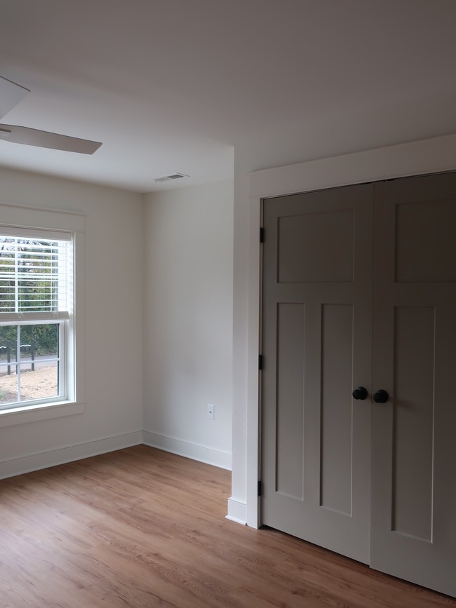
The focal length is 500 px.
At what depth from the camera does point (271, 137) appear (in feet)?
10.4

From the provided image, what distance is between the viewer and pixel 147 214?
4.97m

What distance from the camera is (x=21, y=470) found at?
163 inches

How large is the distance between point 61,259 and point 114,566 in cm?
265

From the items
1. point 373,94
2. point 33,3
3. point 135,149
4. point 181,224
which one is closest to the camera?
point 33,3

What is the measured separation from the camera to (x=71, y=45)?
1999 millimetres

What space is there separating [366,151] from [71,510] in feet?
9.88

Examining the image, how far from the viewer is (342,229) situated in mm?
2846

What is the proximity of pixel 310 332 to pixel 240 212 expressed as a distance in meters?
0.94

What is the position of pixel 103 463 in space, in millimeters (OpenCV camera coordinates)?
(-1102, 1415, 4414)

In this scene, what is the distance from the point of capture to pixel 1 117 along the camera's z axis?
2.05 metres

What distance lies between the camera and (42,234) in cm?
424

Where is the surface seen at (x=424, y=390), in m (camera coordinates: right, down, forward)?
(1.00, 0.44, 2.55)

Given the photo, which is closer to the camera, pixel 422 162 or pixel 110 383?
pixel 422 162

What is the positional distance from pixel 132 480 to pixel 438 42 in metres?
3.59

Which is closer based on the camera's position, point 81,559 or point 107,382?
point 81,559

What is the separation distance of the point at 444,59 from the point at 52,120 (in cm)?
210

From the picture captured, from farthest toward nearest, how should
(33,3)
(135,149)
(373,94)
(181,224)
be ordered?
(181,224), (135,149), (373,94), (33,3)

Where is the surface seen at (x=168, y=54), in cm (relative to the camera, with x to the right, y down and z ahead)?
(-25, -104, 207)

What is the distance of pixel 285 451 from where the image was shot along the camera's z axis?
3.10 meters

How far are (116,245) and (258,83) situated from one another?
2.77m

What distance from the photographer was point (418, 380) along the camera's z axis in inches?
101

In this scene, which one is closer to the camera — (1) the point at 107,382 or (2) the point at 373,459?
(2) the point at 373,459
